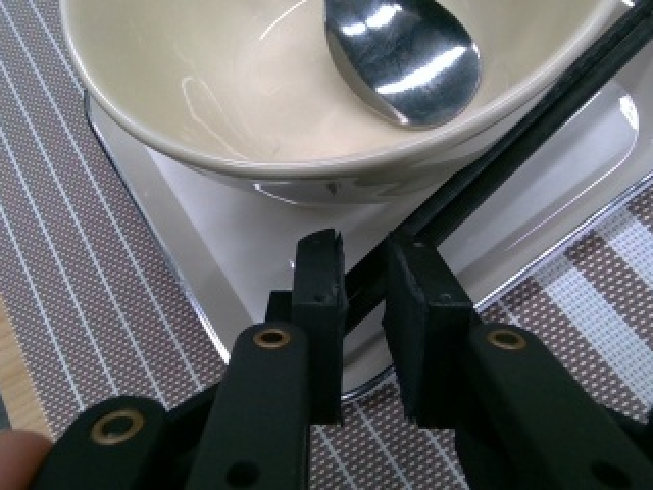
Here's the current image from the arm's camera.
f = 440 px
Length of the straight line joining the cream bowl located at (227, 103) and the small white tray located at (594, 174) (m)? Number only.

0.114

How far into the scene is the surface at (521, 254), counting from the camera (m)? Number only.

0.130

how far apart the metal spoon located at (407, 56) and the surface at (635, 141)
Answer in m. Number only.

0.072

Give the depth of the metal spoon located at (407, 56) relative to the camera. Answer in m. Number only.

0.123

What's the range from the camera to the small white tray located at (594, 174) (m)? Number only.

0.131

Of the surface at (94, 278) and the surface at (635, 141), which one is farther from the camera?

surface at (94, 278)

